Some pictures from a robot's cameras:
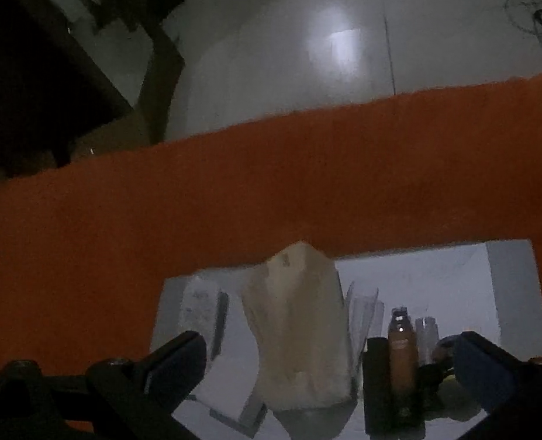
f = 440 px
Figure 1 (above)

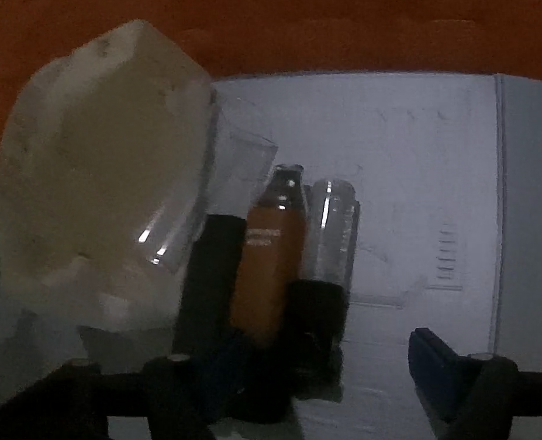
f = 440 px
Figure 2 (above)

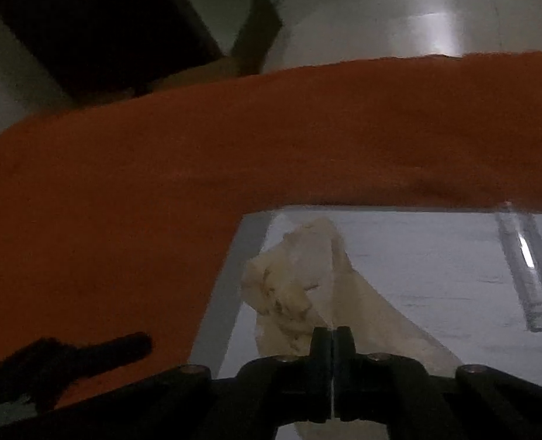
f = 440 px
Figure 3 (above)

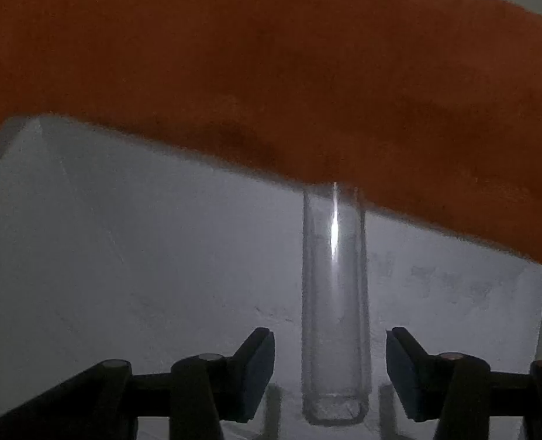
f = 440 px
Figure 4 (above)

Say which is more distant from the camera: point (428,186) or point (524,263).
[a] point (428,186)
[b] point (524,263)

a

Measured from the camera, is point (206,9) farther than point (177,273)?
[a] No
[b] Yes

b

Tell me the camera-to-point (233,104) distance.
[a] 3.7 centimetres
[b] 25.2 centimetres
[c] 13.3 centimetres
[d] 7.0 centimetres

b

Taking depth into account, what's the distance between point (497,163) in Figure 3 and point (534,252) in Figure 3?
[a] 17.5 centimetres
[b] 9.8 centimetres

b

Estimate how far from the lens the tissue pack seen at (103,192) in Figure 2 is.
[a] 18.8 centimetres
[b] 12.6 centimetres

a

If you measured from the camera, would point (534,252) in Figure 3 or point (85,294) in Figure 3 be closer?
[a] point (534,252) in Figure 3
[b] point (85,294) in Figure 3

a

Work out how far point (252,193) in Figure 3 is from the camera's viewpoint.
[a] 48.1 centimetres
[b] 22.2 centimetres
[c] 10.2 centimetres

a

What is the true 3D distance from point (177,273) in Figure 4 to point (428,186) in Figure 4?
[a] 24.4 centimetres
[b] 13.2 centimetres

b

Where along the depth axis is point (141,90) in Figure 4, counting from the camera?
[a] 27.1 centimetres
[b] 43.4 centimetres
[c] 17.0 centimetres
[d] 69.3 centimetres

a

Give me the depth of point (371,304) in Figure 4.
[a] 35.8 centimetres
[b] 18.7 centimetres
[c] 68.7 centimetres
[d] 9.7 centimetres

b

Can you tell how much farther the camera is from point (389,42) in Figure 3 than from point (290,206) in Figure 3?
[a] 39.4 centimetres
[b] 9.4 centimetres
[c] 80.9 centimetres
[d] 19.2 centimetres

c

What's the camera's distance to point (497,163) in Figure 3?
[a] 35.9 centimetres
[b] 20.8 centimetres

a

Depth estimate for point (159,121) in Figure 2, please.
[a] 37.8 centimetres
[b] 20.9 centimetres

b

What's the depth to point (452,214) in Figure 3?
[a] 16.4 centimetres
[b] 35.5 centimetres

b

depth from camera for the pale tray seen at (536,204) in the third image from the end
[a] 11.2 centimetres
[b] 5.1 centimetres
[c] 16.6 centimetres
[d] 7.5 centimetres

c

